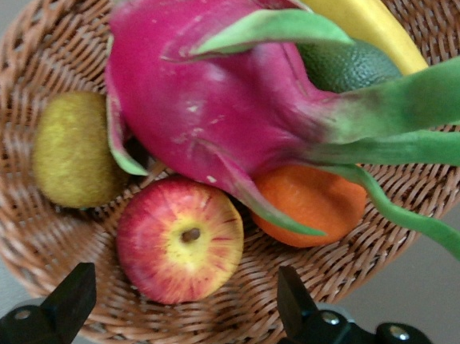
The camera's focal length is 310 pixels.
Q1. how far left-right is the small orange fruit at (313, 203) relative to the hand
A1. right 6.9 centimeters

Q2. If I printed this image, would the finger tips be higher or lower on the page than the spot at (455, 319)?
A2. higher

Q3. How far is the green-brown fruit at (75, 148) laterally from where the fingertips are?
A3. left 5.8 centimeters

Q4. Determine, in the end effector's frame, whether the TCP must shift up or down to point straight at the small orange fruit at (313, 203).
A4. up

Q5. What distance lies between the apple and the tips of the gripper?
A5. 2.4 centimeters

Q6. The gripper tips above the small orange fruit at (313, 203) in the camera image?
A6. no

